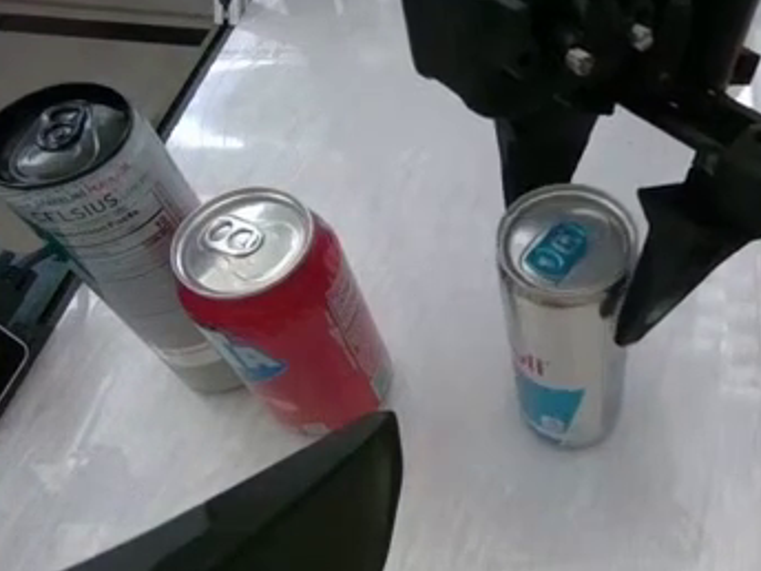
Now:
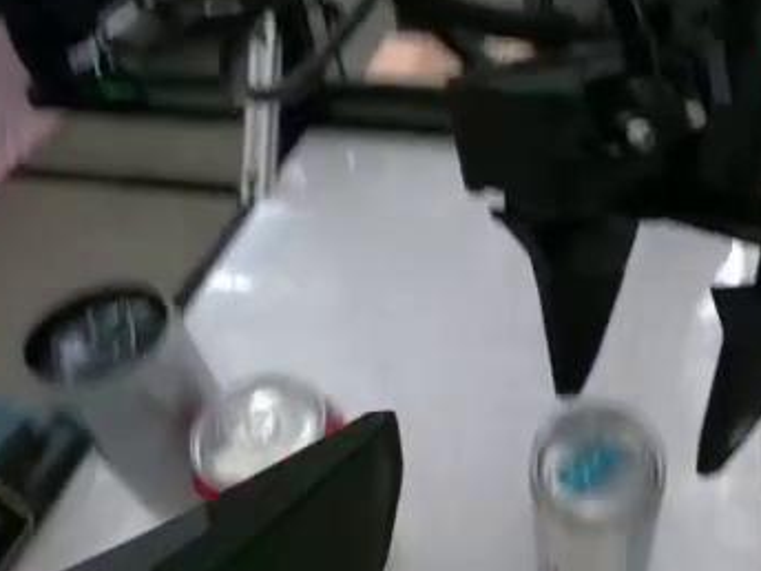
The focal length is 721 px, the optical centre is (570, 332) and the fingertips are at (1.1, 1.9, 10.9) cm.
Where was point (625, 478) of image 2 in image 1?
[602, 252]
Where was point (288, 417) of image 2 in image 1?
[275, 234]
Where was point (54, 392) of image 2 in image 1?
[16, 199]
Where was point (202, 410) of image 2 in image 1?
[180, 219]
